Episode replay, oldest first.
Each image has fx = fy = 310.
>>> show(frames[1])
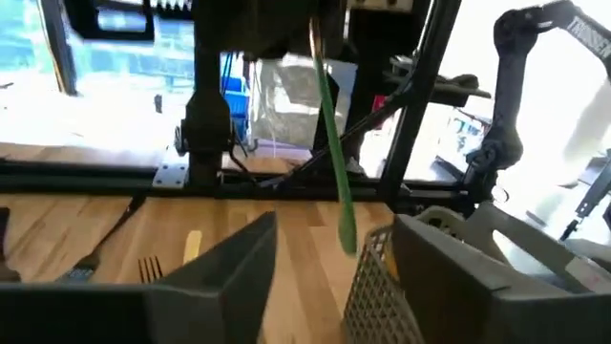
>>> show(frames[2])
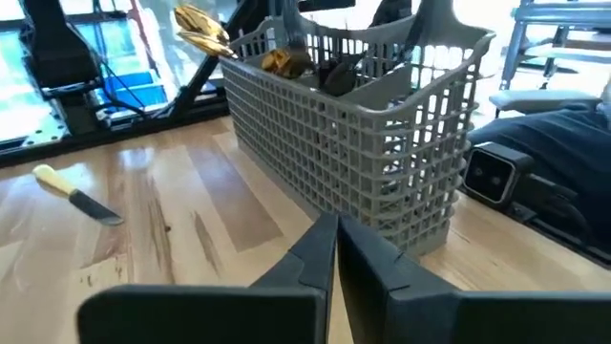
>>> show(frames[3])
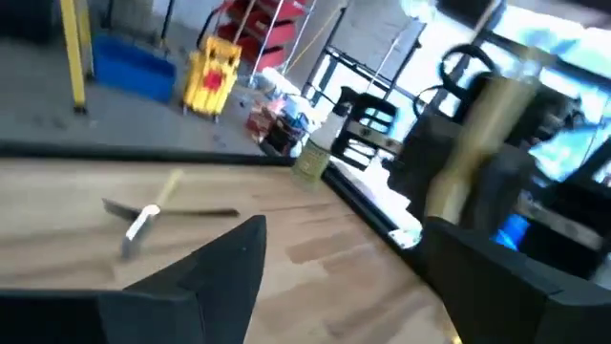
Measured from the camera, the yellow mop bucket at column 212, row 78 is 255 cm away.
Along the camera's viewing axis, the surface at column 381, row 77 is 363 cm out.
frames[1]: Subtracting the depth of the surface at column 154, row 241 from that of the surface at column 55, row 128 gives 183 cm.
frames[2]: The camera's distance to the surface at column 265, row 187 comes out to 36 cm.
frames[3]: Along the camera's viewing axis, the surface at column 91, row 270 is 35 cm out.
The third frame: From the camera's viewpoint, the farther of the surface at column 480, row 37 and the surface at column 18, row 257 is the surface at column 480, row 37.
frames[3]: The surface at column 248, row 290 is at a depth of 8 cm.
